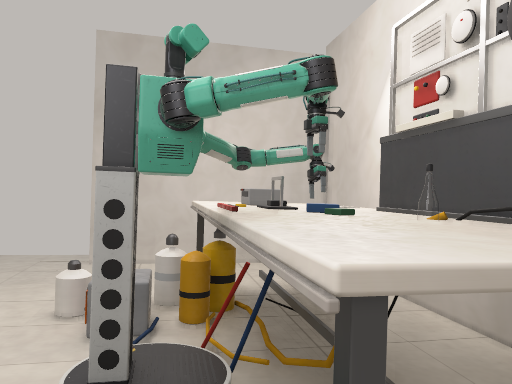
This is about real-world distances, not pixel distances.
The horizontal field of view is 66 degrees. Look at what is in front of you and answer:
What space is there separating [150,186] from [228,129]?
3.980 ft

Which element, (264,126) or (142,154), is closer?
(142,154)

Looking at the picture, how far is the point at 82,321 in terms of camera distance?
8.811 feet

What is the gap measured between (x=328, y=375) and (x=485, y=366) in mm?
904

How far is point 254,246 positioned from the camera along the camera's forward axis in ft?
3.248

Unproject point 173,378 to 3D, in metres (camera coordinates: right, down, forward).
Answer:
(-0.280, 0.634, 1.344)

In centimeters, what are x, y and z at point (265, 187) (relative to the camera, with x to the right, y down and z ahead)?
(12.4, -5.9, 517.4)

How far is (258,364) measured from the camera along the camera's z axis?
2097 mm

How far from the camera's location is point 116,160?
128.6 centimetres

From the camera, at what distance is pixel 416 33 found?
2.256 m

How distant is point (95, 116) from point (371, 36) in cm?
329.5

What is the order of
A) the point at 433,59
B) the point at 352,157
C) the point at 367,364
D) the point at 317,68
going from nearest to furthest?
the point at 367,364 < the point at 317,68 < the point at 433,59 < the point at 352,157

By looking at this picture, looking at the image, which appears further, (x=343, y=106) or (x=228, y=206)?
(x=343, y=106)

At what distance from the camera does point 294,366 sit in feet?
6.845

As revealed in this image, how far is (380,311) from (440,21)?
197.8 centimetres

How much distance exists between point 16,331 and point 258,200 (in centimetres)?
174.2

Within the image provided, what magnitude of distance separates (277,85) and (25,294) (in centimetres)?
320.4

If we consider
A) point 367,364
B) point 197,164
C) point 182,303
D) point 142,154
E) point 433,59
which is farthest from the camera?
point 197,164

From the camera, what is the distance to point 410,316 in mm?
3027

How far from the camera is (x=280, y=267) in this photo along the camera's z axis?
28.55 inches

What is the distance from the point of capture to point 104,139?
127.8 cm

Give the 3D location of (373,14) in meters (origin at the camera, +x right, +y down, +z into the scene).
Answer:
(1.269, -1.917, 4.270)

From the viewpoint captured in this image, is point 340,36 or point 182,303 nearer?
point 182,303
